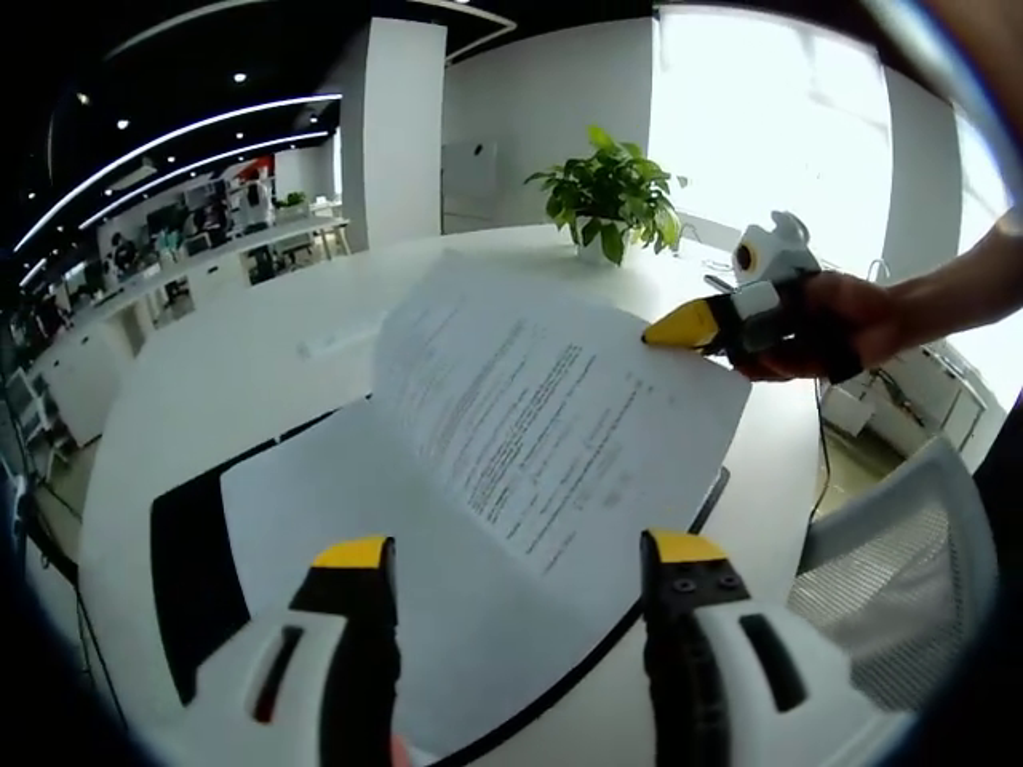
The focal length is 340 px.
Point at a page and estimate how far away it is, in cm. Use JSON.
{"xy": [573, 435], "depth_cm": 20.9}
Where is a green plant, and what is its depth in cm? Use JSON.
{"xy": [605, 187], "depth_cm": 67.9}
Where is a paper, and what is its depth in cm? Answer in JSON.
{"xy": [517, 446], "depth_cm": 22.3}
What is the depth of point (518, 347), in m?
0.249
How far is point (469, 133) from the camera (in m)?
2.722
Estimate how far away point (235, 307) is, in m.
0.577
